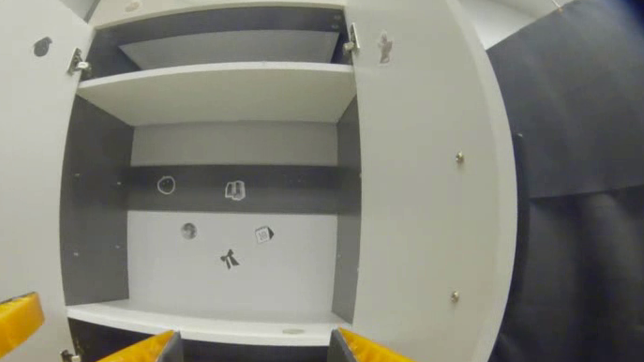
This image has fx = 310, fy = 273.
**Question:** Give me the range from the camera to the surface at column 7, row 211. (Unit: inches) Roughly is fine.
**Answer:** Around 9 in

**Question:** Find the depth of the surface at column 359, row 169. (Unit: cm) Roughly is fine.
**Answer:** Around 51 cm

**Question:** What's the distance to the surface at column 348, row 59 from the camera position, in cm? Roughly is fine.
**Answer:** Around 48 cm

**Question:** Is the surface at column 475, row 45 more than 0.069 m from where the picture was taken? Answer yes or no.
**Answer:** Yes

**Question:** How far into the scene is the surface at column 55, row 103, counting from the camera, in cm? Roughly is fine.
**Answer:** Around 33 cm

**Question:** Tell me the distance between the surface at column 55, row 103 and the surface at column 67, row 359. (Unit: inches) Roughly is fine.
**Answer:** Around 20 in

